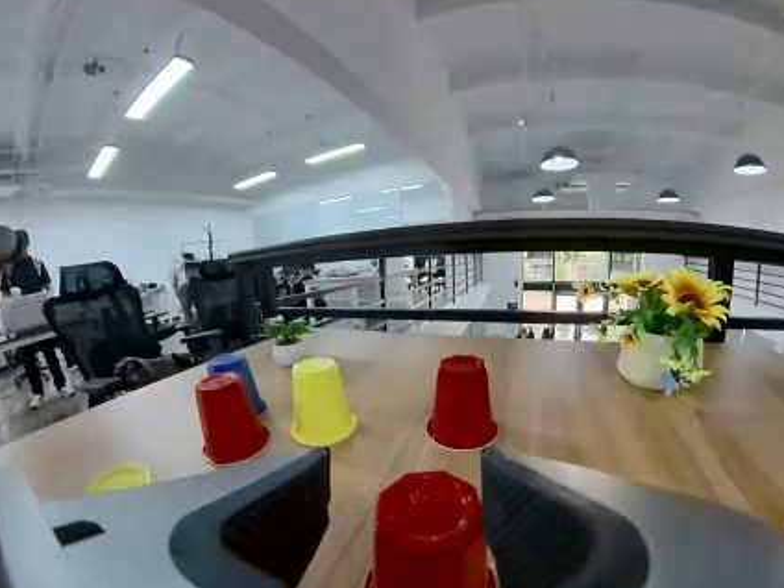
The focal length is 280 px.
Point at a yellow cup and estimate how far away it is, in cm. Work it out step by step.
Position in the image: (320, 404)
Opposite edges: (293, 402), (346, 402)
Size in pixels = 346 − 293 = 53 px
Actual size ≈ 5.6 cm
Depth = focal length × actual size ÷ size in pixels = 280 × 5.6 ÷ 53 = 29.6 cm
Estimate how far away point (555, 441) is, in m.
0.248
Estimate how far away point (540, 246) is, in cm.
60.9
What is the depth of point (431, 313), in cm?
77.0
